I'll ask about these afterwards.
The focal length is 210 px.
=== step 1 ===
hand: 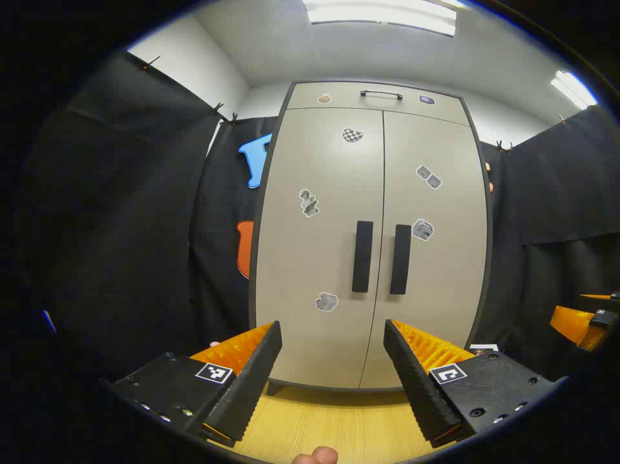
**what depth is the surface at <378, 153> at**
38.3cm

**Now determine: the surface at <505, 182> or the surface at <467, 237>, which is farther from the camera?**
The surface at <505, 182>

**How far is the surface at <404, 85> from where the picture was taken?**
39.9cm

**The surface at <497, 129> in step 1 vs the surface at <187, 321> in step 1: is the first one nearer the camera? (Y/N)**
N

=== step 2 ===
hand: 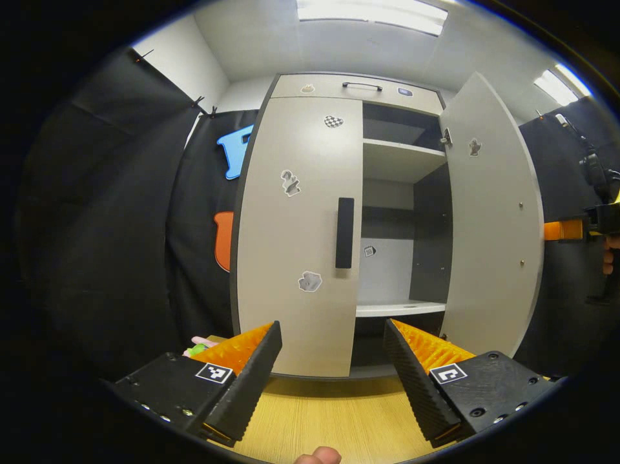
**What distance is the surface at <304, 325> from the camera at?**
36.7cm

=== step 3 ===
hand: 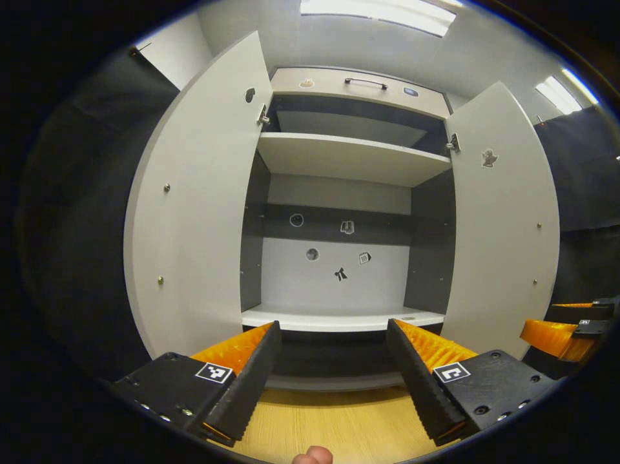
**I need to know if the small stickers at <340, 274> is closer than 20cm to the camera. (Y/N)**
N

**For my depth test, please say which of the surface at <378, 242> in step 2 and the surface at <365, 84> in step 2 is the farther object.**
The surface at <378, 242> in step 2

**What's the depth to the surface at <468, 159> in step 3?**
22.3cm

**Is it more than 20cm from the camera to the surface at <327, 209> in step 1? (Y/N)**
Y

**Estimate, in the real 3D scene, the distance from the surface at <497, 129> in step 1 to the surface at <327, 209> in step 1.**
167.8cm

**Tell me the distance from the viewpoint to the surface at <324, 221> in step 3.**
43.4cm

